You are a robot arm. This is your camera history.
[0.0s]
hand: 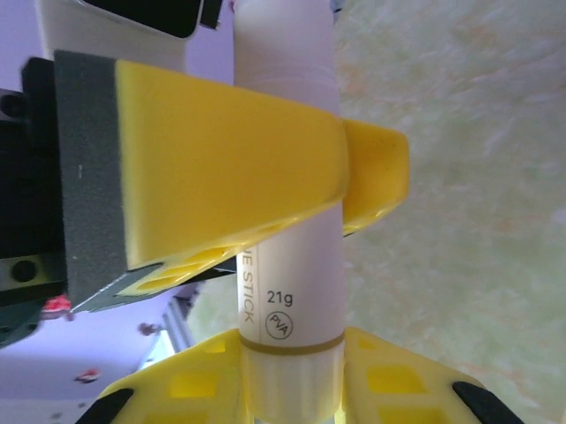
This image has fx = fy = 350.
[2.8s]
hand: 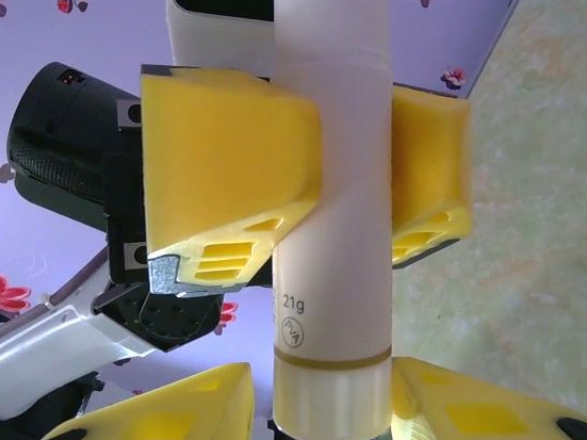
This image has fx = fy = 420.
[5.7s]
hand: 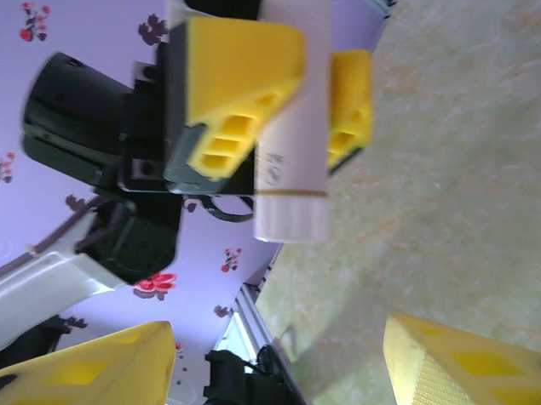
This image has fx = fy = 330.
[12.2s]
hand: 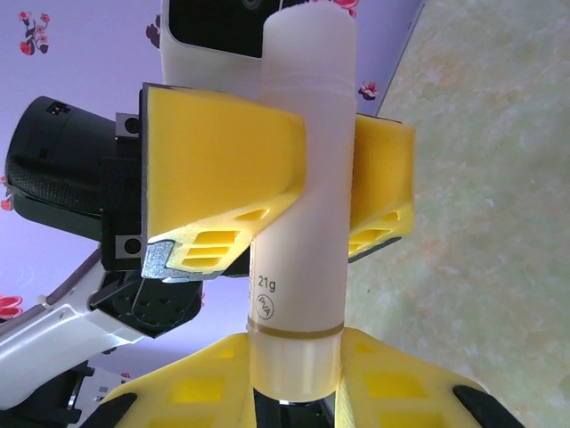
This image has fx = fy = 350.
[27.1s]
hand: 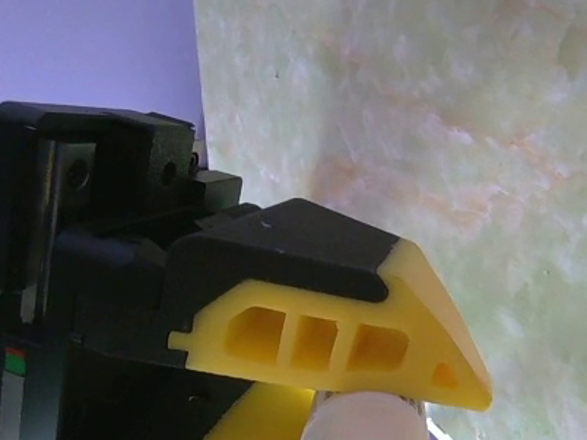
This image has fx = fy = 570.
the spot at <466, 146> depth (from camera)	27.9 cm
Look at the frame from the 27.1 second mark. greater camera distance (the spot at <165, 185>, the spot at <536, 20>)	The spot at <536, 20>
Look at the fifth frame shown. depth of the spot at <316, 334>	10.9 cm
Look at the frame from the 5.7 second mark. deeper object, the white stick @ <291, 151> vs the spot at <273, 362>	The spot at <273, 362>
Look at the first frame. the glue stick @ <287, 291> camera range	6.9 cm
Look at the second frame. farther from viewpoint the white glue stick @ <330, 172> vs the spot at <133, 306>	The spot at <133, 306>
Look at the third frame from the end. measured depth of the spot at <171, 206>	25.4 cm
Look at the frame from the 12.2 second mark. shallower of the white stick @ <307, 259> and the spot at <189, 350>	The white stick @ <307, 259>
